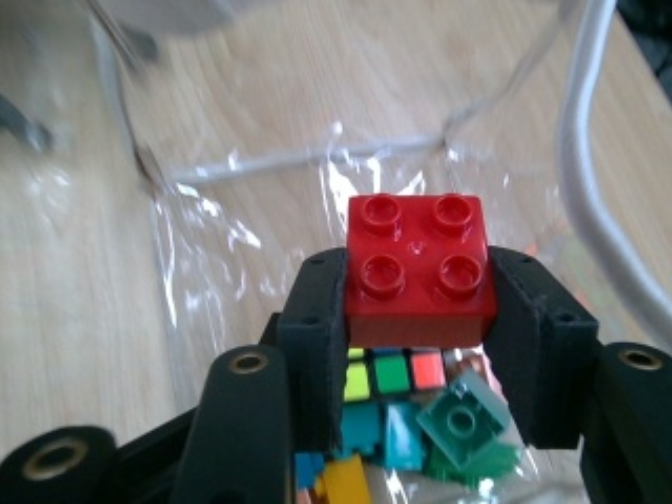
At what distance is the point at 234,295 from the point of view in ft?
0.881

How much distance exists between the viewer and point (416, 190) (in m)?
0.307

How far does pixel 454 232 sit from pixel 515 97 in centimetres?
30.0

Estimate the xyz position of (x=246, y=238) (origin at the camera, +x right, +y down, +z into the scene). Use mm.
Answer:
(-53, -8, 281)

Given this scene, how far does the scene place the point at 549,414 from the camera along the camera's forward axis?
0.069 metres

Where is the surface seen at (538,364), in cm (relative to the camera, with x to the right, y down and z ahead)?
(3.1, 1.7, 6.7)

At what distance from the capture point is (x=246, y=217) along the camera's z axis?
0.285 meters

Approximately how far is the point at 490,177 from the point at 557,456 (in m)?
0.187

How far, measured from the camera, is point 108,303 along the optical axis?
0.847 ft

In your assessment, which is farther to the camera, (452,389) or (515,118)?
(515,118)

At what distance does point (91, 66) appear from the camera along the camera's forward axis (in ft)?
1.009

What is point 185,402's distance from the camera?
0.809 feet

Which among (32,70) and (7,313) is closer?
(7,313)

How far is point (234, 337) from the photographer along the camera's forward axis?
0.261 metres

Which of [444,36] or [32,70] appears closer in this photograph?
[32,70]

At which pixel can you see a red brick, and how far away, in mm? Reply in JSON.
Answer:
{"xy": [418, 267], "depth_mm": 95}

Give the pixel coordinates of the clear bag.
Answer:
(250, 263)

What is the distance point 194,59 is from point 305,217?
0.449 feet

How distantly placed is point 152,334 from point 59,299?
5.1cm
